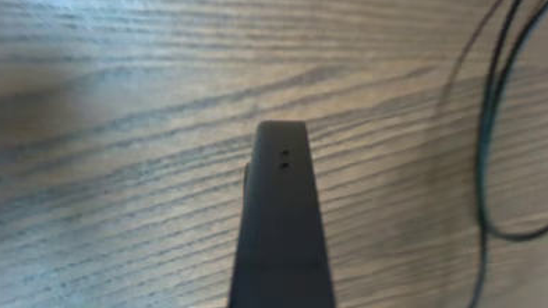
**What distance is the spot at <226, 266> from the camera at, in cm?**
23.1 cm

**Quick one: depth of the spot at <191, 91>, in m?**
0.198 m

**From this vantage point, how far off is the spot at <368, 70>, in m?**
0.244 m

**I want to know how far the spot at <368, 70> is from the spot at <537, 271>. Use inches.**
11.8 in

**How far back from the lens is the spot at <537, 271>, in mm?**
411 mm

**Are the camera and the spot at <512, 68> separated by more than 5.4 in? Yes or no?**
yes

